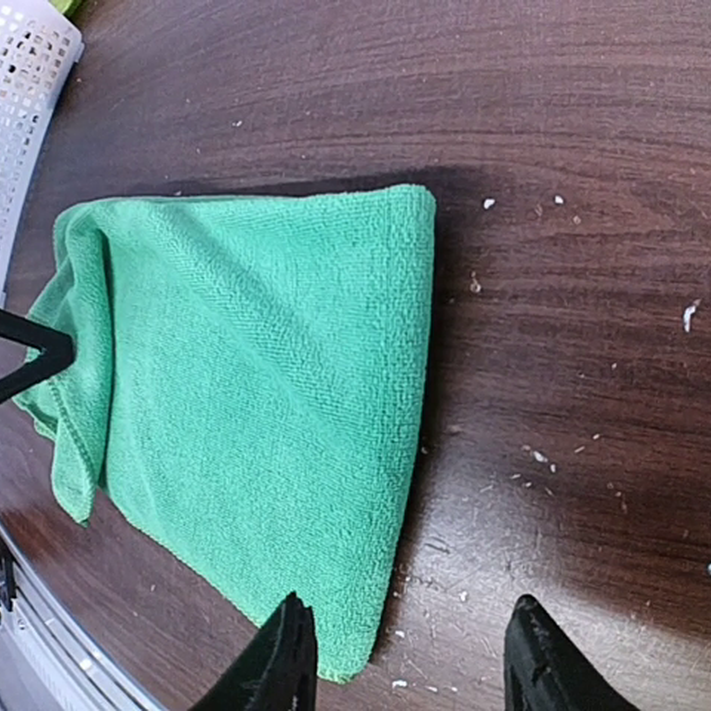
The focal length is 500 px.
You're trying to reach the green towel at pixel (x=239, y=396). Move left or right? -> Should be left.
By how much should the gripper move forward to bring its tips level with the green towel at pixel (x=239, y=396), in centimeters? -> 8.7 cm ahead.
